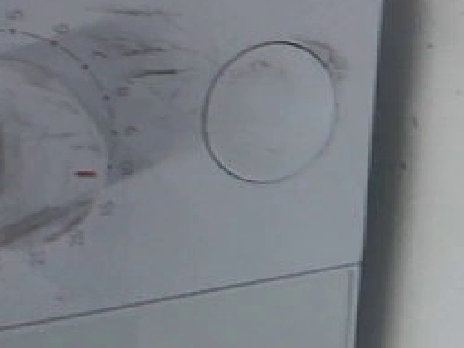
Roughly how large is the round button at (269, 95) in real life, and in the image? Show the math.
True size ≈ 3.5 cm
Edges: (269, 42), (269, 183)
Size in the image = 183 - 42 = 141 px
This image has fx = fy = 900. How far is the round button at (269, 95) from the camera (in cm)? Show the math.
Distance = focal length · true size / size in the image = 900 · 3.5 / 141 = 22.3 cm
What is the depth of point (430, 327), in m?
0.250
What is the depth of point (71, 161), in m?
0.183
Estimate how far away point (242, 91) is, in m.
0.210
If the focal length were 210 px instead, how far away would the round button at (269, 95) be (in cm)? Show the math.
Distance = focal length · true size / size in the image = 210 · 3.5 / 141 = 5.2 cm
